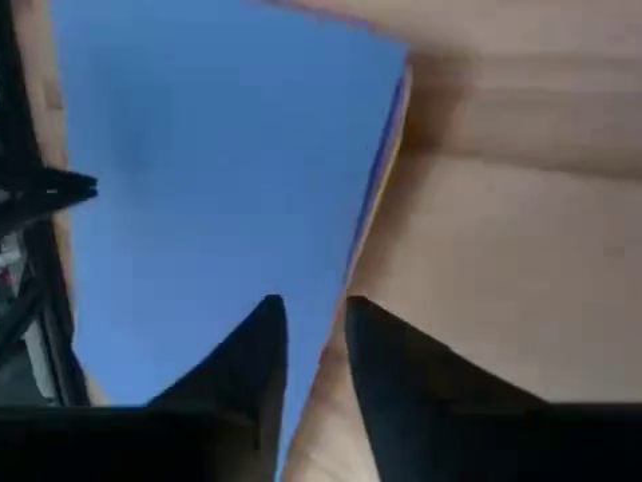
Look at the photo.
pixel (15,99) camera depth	13in.
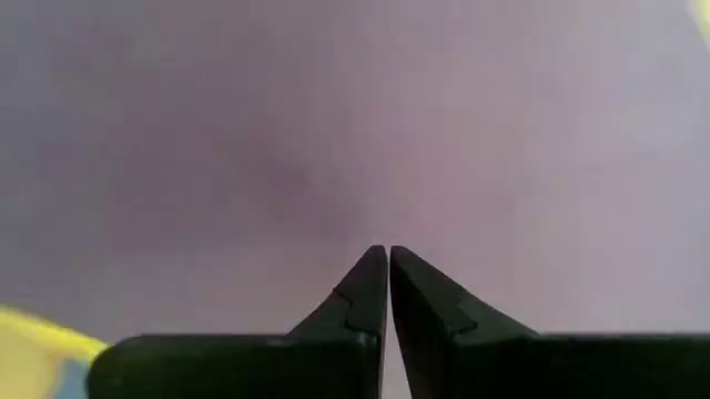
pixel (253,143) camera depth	5in.
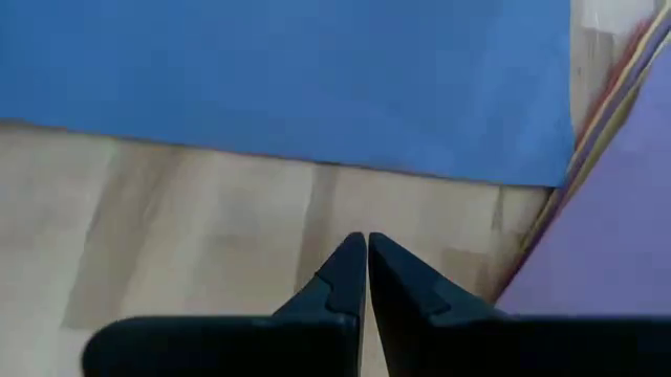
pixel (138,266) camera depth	6in.
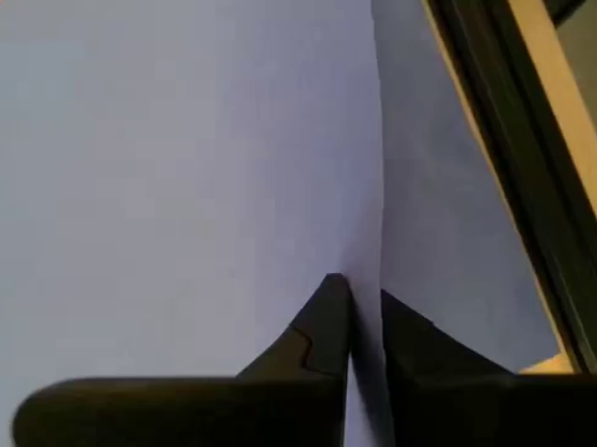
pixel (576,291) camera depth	6in.
